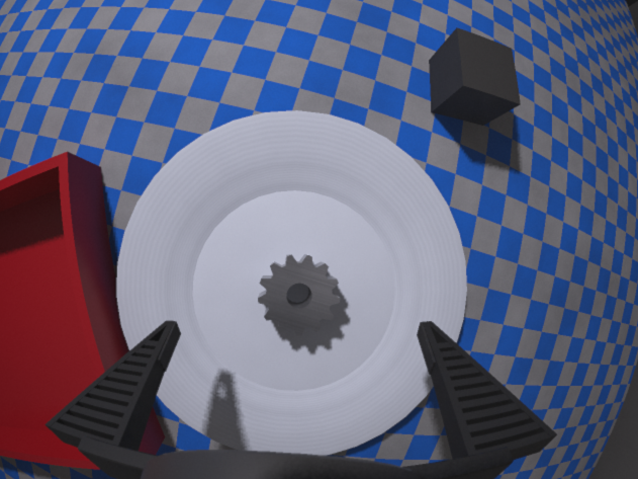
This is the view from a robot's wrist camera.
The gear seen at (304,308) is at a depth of 16.4 cm.
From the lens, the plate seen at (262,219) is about 17.9 cm away.
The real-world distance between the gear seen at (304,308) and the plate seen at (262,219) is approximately 5.4 cm.
